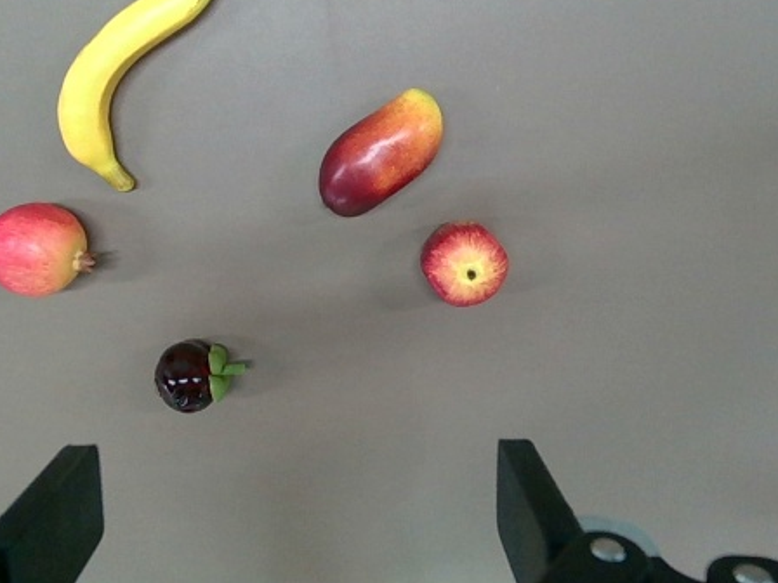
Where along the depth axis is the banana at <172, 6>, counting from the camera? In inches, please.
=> Around 20.6in
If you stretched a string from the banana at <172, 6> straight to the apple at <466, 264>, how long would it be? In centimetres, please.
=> Around 30.8cm
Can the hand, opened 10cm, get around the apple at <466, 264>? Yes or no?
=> Yes
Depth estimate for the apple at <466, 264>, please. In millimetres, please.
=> Around 536mm
